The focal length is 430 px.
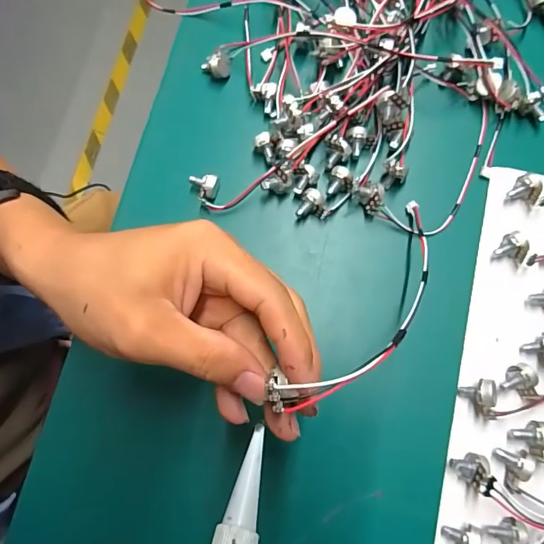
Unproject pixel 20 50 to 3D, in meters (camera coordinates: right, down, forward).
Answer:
(-0.883, -0.780, 1.516)

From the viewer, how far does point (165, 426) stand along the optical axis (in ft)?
0.879

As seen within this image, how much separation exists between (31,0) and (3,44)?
17.7 cm

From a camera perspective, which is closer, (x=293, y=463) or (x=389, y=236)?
(x=293, y=463)

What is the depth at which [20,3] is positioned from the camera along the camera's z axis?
1.471 metres

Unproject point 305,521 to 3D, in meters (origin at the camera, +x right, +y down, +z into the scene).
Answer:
(0.020, 0.149, 0.258)

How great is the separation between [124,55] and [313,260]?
3.598ft

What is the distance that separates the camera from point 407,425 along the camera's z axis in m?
0.274

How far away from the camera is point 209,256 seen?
0.177 m

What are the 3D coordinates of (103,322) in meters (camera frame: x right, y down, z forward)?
(-0.067, 0.020, 0.172)

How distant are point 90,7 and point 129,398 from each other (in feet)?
5.520

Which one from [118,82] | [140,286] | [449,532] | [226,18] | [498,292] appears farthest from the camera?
[118,82]

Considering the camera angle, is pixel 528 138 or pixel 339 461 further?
pixel 528 138

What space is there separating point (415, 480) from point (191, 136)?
28.2 centimetres

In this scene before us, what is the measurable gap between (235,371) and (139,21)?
1.355 m

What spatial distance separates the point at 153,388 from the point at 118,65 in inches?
43.72

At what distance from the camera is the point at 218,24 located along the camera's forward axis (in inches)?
13.41

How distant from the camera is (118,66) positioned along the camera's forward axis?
1.142 m

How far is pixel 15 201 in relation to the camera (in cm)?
22.7

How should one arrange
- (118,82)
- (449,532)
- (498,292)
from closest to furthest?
(449,532), (498,292), (118,82)

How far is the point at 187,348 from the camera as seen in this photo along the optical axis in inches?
6.81

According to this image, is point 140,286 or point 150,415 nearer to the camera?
point 140,286

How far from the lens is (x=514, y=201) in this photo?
0.970ft
